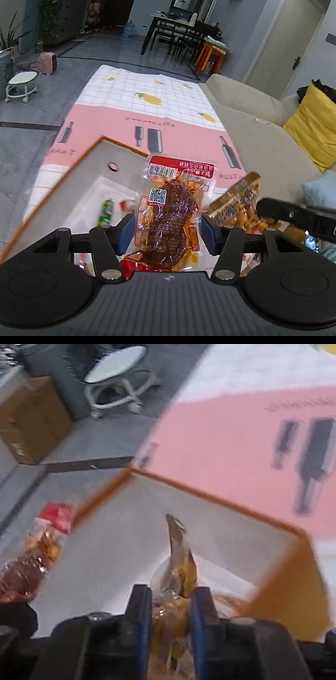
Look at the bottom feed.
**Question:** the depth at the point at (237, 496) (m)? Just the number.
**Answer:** 0.538

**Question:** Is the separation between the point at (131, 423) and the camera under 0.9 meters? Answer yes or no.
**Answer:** No.

